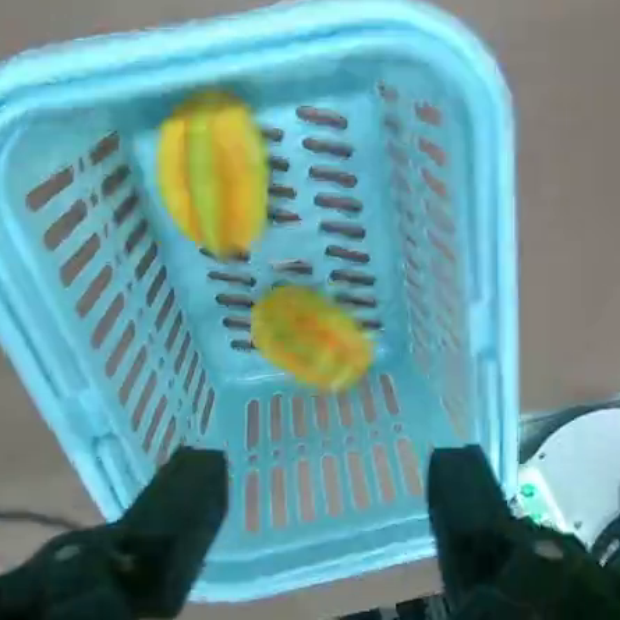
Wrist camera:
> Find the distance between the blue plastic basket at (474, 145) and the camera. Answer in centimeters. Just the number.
22.7
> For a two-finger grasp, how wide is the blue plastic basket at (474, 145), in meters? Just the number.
0.238
